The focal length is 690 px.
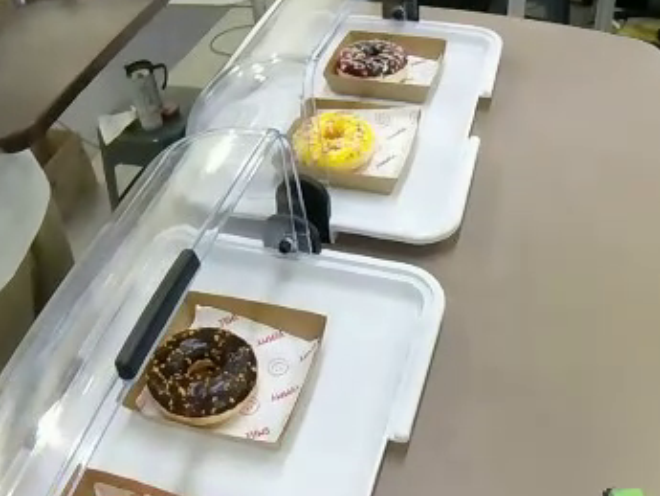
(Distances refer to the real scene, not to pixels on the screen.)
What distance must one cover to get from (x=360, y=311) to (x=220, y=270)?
14.5 centimetres

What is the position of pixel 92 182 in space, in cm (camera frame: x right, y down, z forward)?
(-70.7, -20.3, 198.9)

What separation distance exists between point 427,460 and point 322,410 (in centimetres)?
9.6

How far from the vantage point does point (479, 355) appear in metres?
0.59

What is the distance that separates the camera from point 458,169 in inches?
29.12

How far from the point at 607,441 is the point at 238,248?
0.39 meters

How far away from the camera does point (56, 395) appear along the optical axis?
371mm

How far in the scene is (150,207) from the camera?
0.48m

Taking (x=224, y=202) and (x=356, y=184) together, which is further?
(x=356, y=184)

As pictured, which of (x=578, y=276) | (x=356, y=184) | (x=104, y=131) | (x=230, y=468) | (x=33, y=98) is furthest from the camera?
(x=104, y=131)

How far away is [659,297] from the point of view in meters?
0.63

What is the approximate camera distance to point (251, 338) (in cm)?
60.9

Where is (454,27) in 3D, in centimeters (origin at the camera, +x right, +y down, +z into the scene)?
(17.9, -32.4, 97.0)

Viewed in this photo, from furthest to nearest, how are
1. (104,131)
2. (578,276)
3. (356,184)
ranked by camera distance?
(104,131) → (356,184) → (578,276)

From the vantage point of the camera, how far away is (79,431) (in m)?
0.35

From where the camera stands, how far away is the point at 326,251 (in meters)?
0.66

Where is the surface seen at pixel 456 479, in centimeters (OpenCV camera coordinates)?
(9.8, 17.9, 51.3)

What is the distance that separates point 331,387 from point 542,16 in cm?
228.8

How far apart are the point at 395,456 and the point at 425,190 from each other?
0.31 meters

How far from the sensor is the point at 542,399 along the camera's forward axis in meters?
0.56

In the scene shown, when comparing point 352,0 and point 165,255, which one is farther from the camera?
point 352,0

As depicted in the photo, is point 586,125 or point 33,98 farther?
point 586,125

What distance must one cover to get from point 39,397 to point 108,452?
188 millimetres
